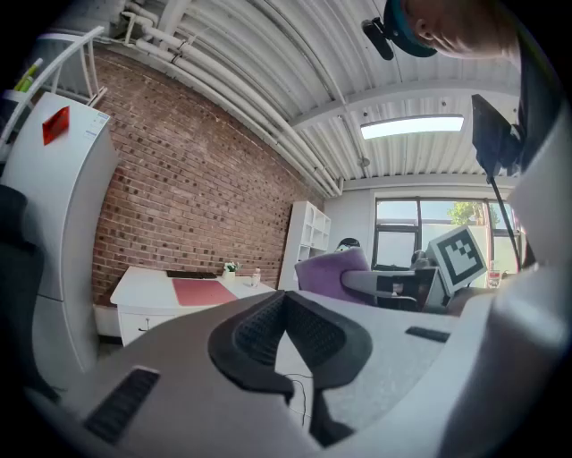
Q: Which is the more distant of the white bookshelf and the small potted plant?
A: The white bookshelf
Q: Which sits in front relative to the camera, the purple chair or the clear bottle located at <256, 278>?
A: The purple chair
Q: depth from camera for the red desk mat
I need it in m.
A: Around 0.720m
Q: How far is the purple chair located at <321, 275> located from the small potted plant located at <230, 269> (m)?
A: Around 1.232m
